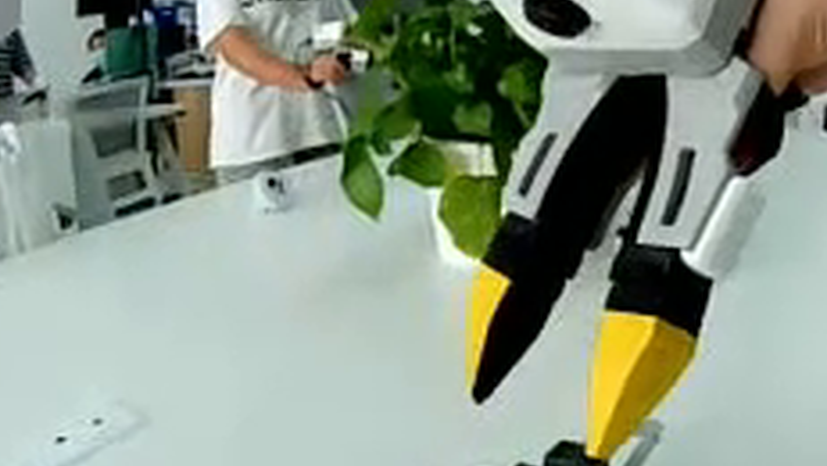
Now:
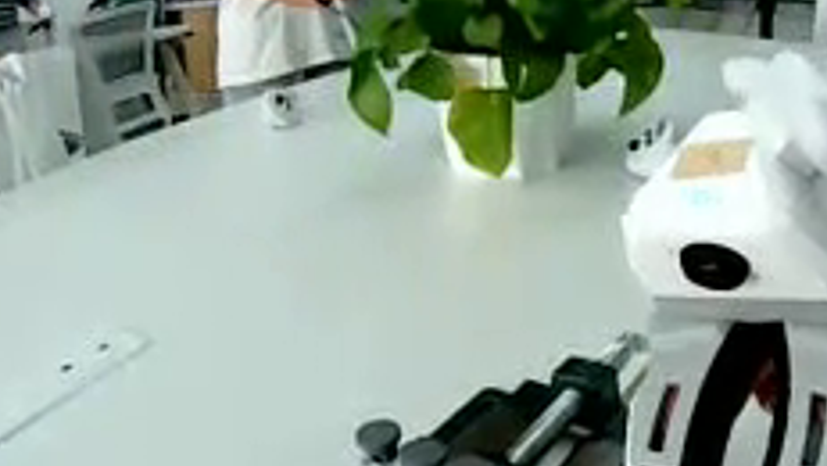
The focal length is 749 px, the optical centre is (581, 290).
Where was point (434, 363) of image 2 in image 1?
[425, 449]
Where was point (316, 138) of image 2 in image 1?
[308, 221]
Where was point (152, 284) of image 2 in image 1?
[146, 361]
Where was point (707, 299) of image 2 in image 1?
moved
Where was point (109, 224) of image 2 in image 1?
[102, 299]
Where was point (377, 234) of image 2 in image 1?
[369, 318]
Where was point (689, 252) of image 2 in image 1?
moved
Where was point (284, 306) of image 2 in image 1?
[278, 386]
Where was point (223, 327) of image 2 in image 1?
[217, 406]
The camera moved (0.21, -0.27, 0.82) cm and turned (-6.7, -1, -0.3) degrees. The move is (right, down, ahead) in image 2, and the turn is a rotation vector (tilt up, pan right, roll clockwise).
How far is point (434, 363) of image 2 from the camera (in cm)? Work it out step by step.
Same point in image 1: (425, 449)
Lens distortion: small
With the camera's turn undone = (425, 449) rotated by (6.7, 1, 0.3) degrees = (441, 358)
Shift in x = 441 - 434 = 7 px, too small to triangulate
Estimated depth ~ 48.1 cm
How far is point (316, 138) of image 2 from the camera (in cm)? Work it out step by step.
Same point in image 1: (308, 221)
Lens distortion: too large to triangulate
Estimated depth ~ 100.2 cm
